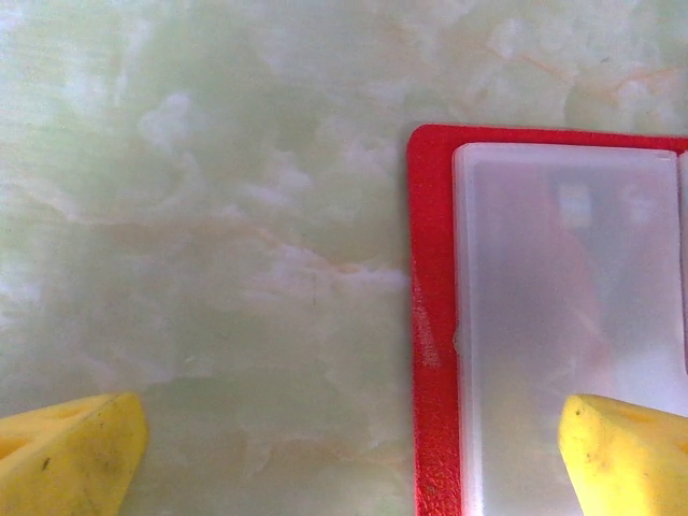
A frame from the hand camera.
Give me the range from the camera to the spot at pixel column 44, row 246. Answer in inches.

3.7 in

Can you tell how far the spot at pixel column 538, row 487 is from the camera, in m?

0.106 m

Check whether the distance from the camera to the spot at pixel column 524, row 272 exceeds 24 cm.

no

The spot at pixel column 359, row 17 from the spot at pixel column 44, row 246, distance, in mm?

95 mm

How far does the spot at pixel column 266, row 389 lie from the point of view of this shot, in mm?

99 mm

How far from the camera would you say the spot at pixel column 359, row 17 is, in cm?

11.0 cm

